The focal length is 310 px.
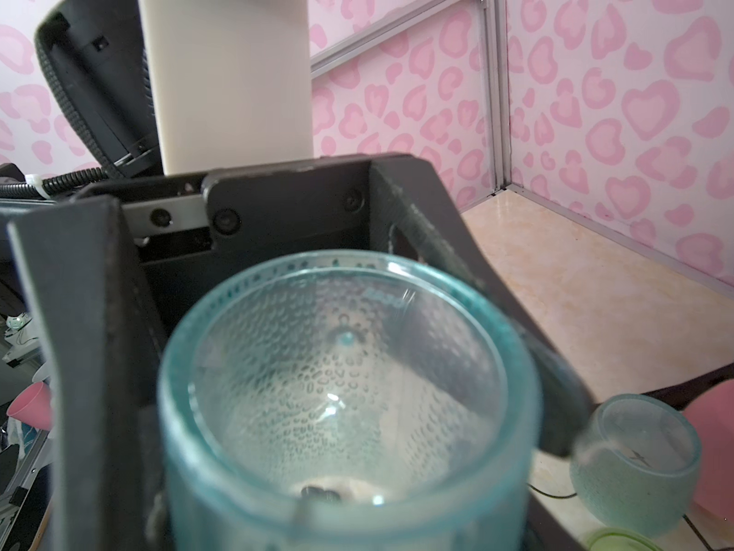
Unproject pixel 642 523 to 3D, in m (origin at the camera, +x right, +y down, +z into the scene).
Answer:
(0.221, 0.188, 0.271)

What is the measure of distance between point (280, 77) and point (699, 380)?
1.409 feet

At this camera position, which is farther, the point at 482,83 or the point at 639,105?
the point at 482,83

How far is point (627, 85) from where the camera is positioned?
0.490m

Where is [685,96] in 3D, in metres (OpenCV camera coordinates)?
(0.401, -0.214, 0.438)

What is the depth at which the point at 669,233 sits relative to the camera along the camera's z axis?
0.526 meters

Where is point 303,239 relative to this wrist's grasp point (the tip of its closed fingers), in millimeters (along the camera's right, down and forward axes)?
(-10, -62, 6)

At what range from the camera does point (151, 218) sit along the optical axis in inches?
3.19

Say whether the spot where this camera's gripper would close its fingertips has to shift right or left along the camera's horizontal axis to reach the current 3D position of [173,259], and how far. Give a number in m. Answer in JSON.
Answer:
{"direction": "left", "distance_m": 0.046}

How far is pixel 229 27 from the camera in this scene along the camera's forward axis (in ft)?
0.255

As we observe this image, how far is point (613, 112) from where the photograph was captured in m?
0.525

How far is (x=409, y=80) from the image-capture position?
652 millimetres

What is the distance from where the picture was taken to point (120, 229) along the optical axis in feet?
0.208

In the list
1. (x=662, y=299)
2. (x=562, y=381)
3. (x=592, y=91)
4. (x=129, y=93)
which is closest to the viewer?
(x=562, y=381)

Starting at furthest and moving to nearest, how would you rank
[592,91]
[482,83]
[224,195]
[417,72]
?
[482,83] → [417,72] → [592,91] → [224,195]

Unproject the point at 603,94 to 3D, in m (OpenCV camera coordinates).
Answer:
(0.367, -0.266, 0.525)

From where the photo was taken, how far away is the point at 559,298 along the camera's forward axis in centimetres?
52.4

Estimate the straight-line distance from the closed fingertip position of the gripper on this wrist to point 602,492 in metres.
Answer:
0.304

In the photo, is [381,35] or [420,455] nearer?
[420,455]

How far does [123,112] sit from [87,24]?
2.9 centimetres

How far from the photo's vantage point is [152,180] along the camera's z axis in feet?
0.276

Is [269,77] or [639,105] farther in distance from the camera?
[639,105]

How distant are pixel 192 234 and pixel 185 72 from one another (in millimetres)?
41

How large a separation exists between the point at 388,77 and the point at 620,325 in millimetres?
564

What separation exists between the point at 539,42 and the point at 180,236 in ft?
2.369

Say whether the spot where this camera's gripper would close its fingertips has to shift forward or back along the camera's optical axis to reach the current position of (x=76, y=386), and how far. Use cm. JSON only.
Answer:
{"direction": "back", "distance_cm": 5.4}

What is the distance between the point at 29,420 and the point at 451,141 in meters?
1.127
